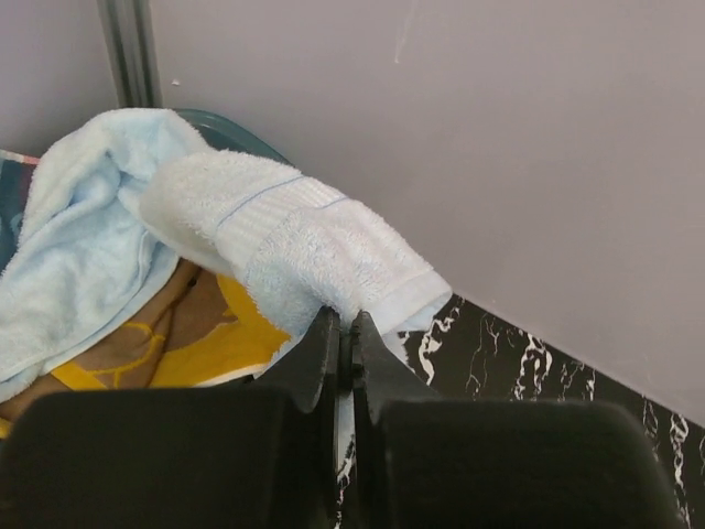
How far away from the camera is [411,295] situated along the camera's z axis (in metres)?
0.145

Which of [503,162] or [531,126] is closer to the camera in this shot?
[531,126]

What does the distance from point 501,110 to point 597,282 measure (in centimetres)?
21.7

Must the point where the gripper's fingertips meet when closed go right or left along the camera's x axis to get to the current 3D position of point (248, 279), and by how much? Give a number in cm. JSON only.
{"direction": "left", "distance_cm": 3.6}

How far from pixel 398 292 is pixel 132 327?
0.292 m

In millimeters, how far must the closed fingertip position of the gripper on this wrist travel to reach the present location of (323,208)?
42

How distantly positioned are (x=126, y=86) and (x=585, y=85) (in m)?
0.420

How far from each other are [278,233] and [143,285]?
0.877 feet

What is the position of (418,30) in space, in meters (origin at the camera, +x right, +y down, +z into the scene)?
(0.046, -0.170, 0.305)

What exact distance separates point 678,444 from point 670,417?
0.034 metres

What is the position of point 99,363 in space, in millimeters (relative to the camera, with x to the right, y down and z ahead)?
(-199, 74, 333)

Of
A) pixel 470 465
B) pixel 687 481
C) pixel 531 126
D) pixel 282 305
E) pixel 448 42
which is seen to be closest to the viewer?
pixel 470 465

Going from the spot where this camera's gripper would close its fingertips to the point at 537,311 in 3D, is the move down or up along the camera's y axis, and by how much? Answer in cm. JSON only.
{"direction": "down", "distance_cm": 3.1}

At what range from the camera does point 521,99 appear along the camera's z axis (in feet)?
1.034

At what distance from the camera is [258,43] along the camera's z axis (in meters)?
0.364

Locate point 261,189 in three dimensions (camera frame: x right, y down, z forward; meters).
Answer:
(-0.036, -0.031, 0.167)

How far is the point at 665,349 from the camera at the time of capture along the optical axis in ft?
1.546

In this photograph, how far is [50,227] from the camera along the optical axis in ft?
1.177

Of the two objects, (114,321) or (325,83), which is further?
(325,83)

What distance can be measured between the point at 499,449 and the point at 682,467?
660 mm

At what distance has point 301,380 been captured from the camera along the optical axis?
85 mm

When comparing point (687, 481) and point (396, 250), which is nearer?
point (396, 250)

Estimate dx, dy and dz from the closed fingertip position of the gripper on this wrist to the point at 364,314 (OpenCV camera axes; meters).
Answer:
(0.005, -0.005, -0.013)

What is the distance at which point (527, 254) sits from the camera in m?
0.438

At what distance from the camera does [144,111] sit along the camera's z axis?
35.7 centimetres

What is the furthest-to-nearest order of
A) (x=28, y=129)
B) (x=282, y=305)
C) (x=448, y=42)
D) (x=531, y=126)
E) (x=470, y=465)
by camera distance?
(x=28, y=129) → (x=531, y=126) → (x=448, y=42) → (x=282, y=305) → (x=470, y=465)

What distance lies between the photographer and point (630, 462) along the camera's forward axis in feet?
0.102
